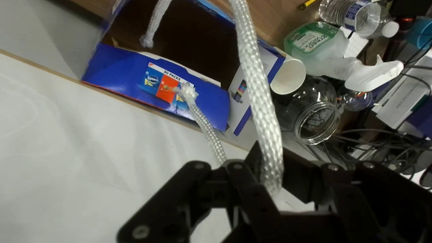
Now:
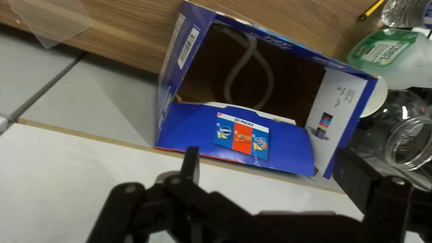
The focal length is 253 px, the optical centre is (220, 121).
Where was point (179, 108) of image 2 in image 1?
[113, 52]
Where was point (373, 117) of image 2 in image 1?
[293, 96]
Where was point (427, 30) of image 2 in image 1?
[348, 30]
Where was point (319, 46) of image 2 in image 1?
[261, 24]
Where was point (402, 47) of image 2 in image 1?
[323, 40]
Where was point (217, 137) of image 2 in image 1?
[143, 83]
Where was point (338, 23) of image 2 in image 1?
[280, 7]
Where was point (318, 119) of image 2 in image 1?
[238, 84]
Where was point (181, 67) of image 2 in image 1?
[113, 12]
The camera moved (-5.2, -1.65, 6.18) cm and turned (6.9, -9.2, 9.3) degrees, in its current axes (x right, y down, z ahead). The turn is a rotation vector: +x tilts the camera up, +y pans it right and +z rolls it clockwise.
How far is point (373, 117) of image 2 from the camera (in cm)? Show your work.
Same point in image 1: (293, 96)
Lens distortion: small
Without the rotation = (293, 96) rotated by (-6.9, 9.2, -9.3) degrees = (336, 110)
Shift in x = 336 - 373 = -37 px
Pixels from centre = 336 - 220 = 116 px
Depth = (focal length × move right - pixels from centre × move ahead) / shift = (253 × (-5.2) - 116 × 6.18) / (-37) = (-1315.6 - 716.88) / (-37) = -2032.48 / (-37) = 54.9 cm
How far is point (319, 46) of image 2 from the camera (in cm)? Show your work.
Same point in image 1: (261, 24)
Lens distortion: small
Without the rotation = (261, 24) rotated by (-6.9, 9.2, -9.3) degrees = (287, 46)
Shift in x = 287 - 319 = -32 px
Pixels from centre = 287 - 220 = 67 px
Depth = (focal length × move right - pixels from centre × move ahead) / shift = (253 × (-5.2) - 67 × 6.18) / (-32) = (-1315.6 - 414.06) / (-32) = -1729.66 / (-32) = 54.1 cm
